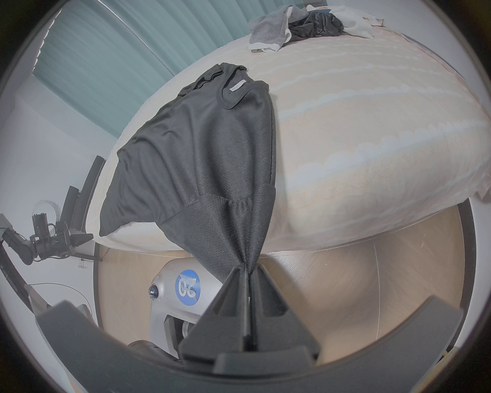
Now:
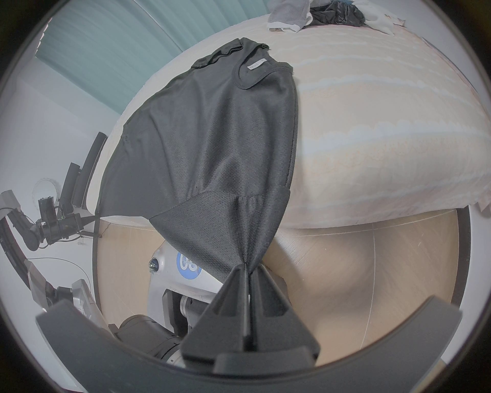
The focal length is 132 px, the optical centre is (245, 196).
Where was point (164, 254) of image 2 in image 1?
[163, 281]
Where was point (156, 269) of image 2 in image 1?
[156, 296]
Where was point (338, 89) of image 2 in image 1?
[314, 114]
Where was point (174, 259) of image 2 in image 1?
[173, 286]
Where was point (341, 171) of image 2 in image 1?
[320, 204]
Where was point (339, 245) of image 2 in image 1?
[340, 259]
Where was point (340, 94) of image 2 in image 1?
[317, 119]
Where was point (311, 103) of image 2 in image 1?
[287, 134]
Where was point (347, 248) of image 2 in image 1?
[348, 260]
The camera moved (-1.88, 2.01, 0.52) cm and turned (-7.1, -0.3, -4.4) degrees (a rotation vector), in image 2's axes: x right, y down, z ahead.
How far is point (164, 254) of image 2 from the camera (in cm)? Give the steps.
In image 1: (163, 281)
Lens distortion: too large to triangulate
Depth by eye: about 35.4 cm
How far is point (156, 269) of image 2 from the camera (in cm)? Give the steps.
In image 1: (156, 296)
Lens distortion: too large to triangulate
Depth by eye: about 33.6 cm
